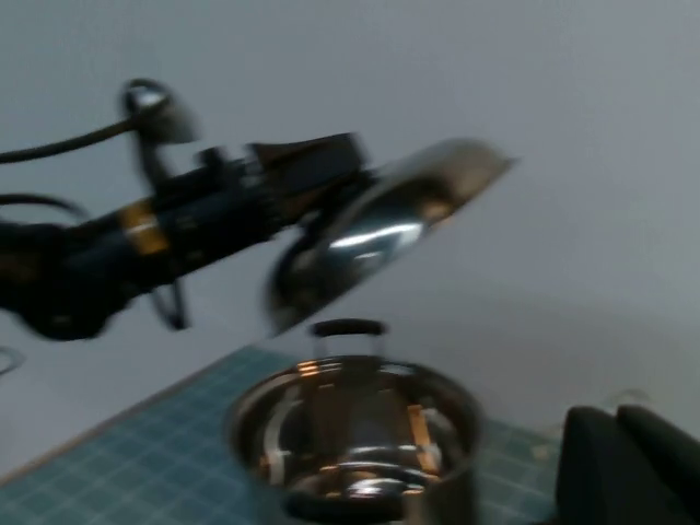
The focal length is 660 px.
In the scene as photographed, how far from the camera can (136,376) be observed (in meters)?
0.918

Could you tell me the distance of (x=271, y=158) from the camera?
1.317 ft

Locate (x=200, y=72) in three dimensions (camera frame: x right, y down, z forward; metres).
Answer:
(-0.192, -0.266, 0.870)

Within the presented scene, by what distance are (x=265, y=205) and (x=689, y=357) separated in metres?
0.503

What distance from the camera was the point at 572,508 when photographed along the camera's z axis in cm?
11.0

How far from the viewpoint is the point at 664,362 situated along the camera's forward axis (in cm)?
69.5

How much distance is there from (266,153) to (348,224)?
78 mm

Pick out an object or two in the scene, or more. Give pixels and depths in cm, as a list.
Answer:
- pot (351, 427): 68.7 cm
- lid (382, 225): 35.7 cm

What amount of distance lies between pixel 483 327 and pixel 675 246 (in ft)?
0.770

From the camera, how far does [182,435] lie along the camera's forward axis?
2.557 feet

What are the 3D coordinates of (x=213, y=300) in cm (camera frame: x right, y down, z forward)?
(-21.1, 3.7, 104.4)

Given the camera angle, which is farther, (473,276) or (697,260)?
(473,276)

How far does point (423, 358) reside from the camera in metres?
0.868

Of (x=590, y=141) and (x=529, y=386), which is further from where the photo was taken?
(x=529, y=386)

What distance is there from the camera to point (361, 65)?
2.442 ft

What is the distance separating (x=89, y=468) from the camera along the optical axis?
73.1 centimetres

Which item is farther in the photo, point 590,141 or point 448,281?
point 448,281

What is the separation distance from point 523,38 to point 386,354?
436 mm
